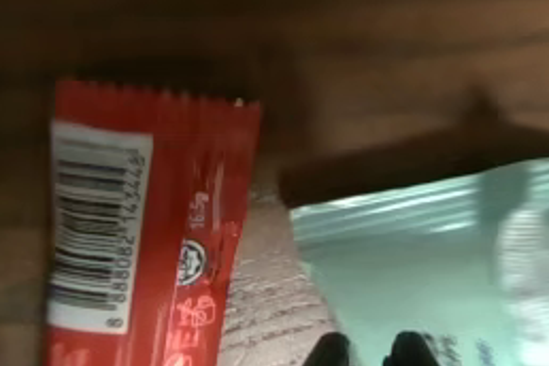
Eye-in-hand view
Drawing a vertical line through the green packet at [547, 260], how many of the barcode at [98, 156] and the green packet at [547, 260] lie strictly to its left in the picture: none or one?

one

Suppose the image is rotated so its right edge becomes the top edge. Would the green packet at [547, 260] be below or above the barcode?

above

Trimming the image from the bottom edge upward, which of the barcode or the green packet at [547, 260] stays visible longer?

the barcode

